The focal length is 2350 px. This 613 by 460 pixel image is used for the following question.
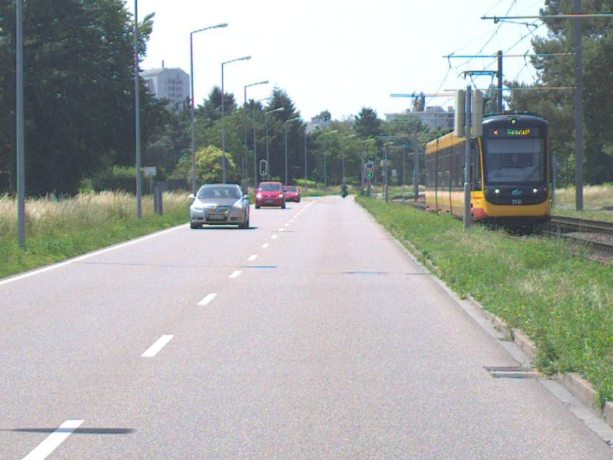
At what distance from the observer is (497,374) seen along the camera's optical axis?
19.3 metres

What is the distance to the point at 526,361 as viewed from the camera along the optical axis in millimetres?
20685

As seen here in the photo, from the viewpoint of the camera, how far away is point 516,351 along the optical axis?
72.0 ft

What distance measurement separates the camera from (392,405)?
16731 mm

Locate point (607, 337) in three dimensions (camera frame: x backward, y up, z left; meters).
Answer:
(-19.28, -0.87, -2.47)

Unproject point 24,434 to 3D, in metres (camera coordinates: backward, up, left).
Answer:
(-14.64, -1.26, 1.75)

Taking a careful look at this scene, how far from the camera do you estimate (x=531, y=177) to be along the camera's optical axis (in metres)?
71.3

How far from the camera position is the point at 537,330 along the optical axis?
2374 cm

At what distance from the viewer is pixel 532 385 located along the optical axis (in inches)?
724

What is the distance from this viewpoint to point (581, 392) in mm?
17650

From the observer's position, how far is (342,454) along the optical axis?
13619 millimetres
